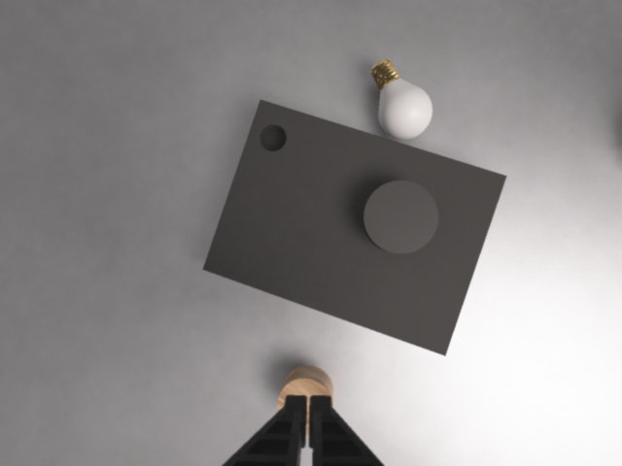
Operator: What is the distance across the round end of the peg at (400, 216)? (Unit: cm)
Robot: 4 centimeters
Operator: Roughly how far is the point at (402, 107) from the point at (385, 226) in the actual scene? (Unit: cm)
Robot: 7 centimeters
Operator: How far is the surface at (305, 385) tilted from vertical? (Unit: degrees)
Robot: 90°
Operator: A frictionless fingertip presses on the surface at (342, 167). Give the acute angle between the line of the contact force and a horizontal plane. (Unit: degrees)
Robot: 90°
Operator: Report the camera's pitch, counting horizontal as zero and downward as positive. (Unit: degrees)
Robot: 85°
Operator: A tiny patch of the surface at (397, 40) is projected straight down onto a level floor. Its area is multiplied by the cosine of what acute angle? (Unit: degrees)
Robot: 0°
